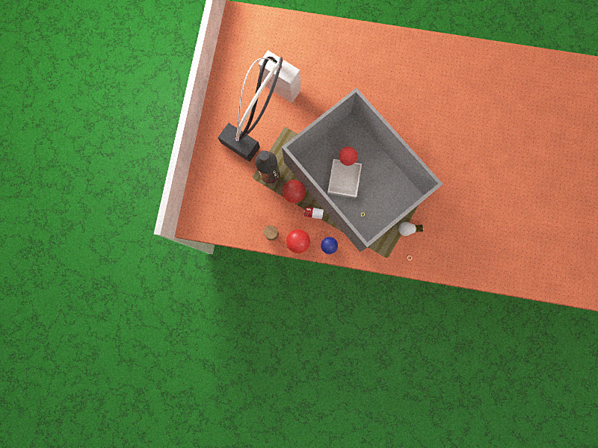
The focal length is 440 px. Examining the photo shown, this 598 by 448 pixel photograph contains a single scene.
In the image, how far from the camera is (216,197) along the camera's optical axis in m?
1.494

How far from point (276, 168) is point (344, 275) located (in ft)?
2.817

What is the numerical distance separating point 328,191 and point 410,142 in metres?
0.338

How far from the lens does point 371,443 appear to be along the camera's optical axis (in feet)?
6.425

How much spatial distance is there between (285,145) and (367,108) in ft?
0.933

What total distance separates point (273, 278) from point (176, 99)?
102.8 cm

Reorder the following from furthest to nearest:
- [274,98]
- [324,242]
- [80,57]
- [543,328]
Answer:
[80,57] → [543,328] → [274,98] → [324,242]

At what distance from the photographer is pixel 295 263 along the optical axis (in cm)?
208.1

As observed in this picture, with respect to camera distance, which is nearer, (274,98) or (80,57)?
(274,98)

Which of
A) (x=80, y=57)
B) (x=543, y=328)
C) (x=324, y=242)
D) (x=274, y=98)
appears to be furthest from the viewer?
(x=80, y=57)

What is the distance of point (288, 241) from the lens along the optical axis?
1.406m

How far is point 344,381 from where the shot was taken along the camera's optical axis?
1.999m

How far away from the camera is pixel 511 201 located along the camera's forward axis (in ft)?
4.843

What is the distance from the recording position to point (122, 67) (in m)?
2.242

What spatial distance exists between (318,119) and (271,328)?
1.080 meters

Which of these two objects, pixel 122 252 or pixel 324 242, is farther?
pixel 122 252

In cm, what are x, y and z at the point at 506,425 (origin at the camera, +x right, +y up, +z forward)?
(92.9, -90.2, 196.1)

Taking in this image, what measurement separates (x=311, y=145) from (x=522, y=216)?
0.751 m

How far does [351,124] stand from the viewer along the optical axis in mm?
1520

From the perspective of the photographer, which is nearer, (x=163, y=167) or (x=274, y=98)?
(x=274, y=98)

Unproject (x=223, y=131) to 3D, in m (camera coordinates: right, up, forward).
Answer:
(-0.251, 0.308, 1.463)

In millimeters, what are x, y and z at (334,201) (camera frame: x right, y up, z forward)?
(120, 75, 1480)

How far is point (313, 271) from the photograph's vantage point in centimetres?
207.4
